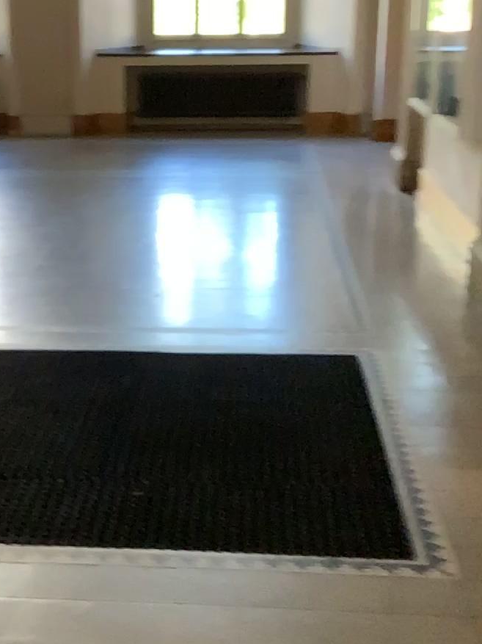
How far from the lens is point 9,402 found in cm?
448

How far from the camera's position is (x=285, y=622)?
2996 mm

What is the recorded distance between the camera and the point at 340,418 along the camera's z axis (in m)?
4.42

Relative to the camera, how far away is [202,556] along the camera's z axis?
333 centimetres

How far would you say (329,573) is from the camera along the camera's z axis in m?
3.26

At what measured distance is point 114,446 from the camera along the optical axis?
4105 mm

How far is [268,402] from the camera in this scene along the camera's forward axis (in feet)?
15.0

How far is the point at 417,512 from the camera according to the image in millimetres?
3658
